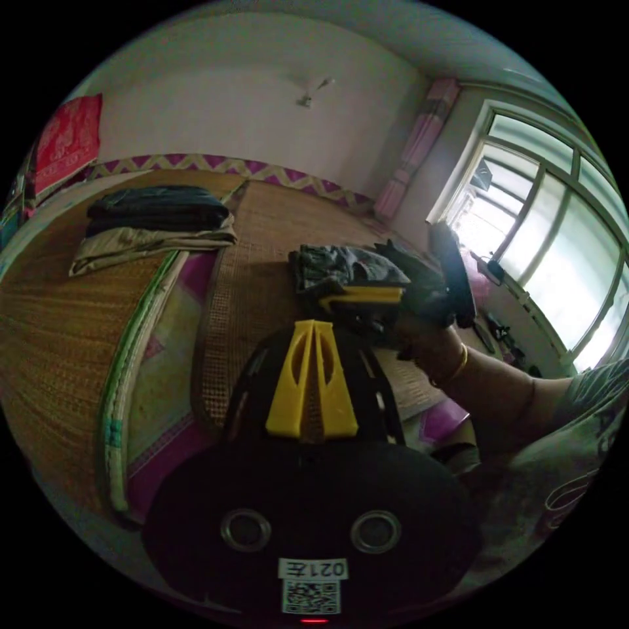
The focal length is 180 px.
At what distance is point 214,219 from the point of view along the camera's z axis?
0.430m

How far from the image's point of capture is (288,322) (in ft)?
1.257

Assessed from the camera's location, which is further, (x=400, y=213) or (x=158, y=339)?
(x=400, y=213)

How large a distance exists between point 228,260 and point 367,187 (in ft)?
8.059

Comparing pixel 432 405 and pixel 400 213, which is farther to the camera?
pixel 400 213

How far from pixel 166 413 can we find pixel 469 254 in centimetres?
173.2

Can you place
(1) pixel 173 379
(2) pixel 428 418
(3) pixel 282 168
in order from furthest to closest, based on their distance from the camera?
1. (3) pixel 282 168
2. (2) pixel 428 418
3. (1) pixel 173 379

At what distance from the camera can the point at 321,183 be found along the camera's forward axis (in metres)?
1.908

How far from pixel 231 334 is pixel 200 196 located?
45.2 cm

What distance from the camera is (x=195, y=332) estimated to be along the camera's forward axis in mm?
296

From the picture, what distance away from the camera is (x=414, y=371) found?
421 millimetres

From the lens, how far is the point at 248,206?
0.848m

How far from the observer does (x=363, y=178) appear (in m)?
1.962

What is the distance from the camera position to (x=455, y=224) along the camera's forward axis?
158.7 cm

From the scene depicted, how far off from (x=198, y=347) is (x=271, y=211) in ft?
2.917

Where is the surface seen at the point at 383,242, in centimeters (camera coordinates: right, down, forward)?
(49.1, -59.5, 129.0)

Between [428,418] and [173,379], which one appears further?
[428,418]

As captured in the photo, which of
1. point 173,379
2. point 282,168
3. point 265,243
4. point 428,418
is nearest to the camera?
point 173,379

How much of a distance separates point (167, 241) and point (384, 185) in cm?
271.1

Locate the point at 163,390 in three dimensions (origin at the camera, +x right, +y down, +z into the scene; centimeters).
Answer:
(-23.3, 10.5, 20.7)

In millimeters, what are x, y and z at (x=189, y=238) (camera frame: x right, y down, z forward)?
(-359, -229, 409)

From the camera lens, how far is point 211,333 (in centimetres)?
29.4

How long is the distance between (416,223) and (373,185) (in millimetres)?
818
